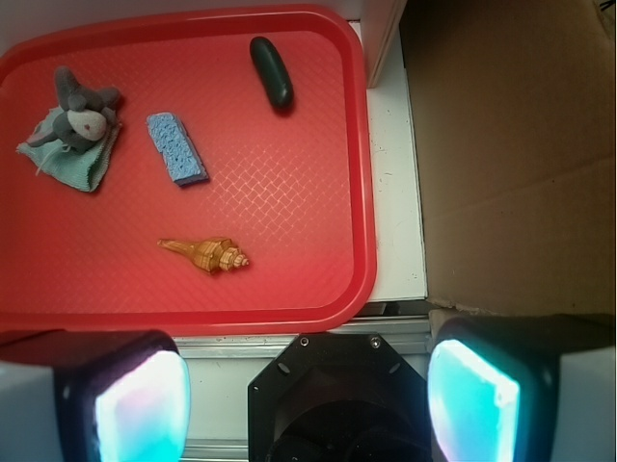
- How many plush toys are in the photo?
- There is one plush toy.
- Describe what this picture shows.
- A robot gripper with glowing fingertips is above a red tray that holds a grey plush toy on a cloth, a blue sponge, a dark green cucumber-like object and a golden-brown spiral shell.
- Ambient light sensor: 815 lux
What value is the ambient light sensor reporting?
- 815 lux
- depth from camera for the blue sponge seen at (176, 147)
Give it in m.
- 0.269 meters
